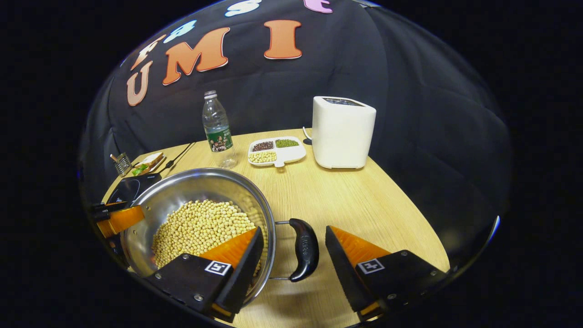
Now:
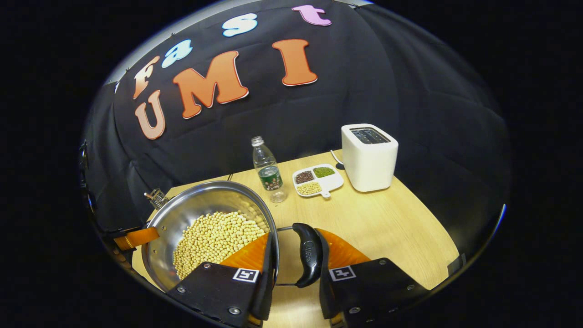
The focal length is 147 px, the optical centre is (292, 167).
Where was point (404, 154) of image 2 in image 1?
[388, 148]
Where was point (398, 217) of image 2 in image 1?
[372, 205]
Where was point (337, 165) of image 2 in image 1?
[305, 140]
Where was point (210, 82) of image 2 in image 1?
[196, 52]
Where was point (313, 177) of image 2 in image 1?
[272, 147]
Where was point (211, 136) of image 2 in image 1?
[183, 103]
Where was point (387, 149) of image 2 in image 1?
[361, 113]
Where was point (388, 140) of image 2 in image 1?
[363, 106]
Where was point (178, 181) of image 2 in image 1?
[146, 148]
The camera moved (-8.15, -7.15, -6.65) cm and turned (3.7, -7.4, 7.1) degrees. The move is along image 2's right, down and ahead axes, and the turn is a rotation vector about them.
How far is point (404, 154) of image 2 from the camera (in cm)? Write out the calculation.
In image 1: (388, 148)
Lens distortion: too large to triangulate
Depth ~ 68.2 cm
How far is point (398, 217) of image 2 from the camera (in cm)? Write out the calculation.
In image 1: (372, 205)
Lens distortion: too large to triangulate
Depth ~ 27.7 cm
